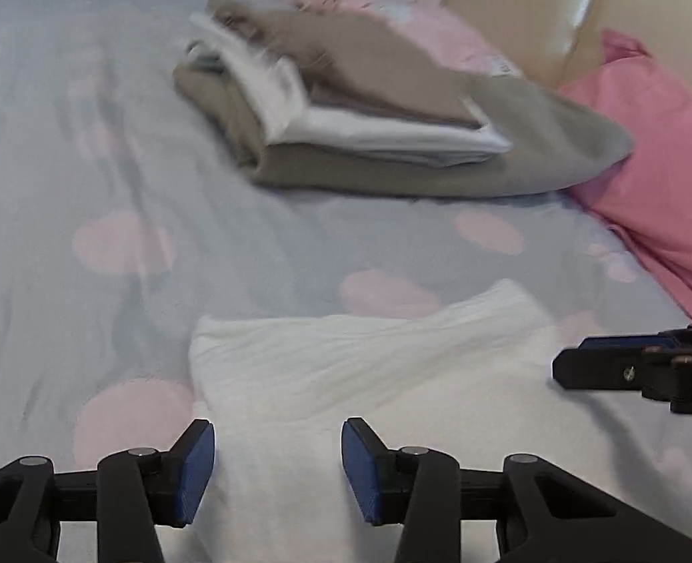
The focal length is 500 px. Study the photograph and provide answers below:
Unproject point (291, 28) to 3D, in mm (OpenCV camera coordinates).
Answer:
(-45, -236, 418)

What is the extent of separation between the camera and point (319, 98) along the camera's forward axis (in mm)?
376

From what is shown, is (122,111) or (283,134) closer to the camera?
(283,134)

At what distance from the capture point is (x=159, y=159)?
1.298ft

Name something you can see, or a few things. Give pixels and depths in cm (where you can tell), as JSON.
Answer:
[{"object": "bed", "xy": [257, 245], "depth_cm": 34.1}, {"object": "white folded garment", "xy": [366, 374]}]

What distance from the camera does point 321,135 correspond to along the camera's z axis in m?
0.373

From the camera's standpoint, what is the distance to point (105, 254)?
289mm

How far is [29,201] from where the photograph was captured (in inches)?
12.08

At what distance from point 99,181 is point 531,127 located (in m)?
0.492

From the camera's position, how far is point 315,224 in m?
0.381

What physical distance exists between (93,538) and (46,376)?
91 mm

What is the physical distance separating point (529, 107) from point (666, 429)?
0.444 metres

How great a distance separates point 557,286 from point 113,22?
0.831 meters

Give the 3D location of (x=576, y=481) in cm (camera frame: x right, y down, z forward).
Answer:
(4.7, 3.8, 8.5)

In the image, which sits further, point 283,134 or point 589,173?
point 589,173

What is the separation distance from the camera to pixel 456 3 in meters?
1.177

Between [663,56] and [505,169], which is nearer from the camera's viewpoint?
[505,169]

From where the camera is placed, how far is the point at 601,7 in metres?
0.813
